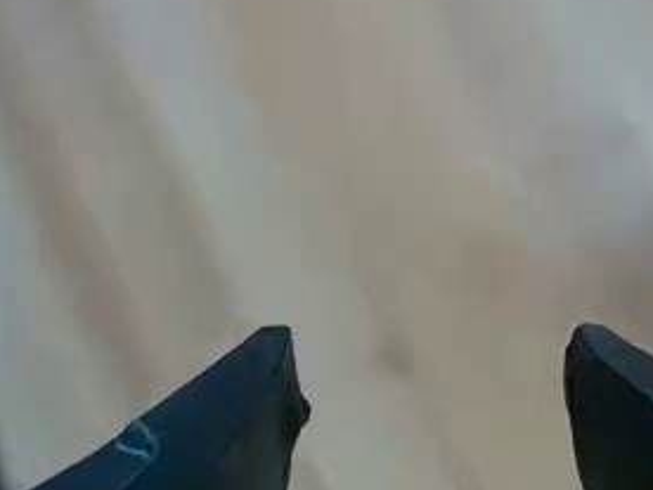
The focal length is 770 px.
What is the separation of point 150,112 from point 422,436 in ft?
0.47

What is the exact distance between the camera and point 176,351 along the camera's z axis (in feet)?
0.90

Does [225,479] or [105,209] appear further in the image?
[105,209]

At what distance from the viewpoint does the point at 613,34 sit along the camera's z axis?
19.5 centimetres

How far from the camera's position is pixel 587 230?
201 millimetres

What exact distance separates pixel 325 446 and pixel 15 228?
155mm

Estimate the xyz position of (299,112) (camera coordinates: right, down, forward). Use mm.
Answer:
(-8, -42, 243)

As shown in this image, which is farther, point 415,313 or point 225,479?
point 415,313

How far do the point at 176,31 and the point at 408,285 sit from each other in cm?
11.9

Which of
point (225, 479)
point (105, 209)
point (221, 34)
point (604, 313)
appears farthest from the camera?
point (105, 209)

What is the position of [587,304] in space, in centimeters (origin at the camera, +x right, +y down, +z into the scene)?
(7.0, 1.6, 20.2)

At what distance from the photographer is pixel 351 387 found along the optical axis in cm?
24.0

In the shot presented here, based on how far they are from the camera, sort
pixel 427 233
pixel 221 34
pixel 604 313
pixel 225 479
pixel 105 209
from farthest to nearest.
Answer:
1. pixel 105 209
2. pixel 221 34
3. pixel 427 233
4. pixel 604 313
5. pixel 225 479

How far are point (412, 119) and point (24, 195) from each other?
0.17 metres

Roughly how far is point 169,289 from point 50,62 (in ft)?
0.33

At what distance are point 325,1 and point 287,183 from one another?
5.8 cm

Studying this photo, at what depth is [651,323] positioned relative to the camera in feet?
0.64

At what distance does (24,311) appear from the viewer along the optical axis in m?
0.31

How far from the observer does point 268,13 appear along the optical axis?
0.810 ft

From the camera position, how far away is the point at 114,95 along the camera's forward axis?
281 millimetres

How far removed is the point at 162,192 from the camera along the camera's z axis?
27.3cm

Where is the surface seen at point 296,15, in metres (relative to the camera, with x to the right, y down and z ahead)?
(-0.009, -0.072, 0.242)

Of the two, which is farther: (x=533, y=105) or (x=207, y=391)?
(x=533, y=105)
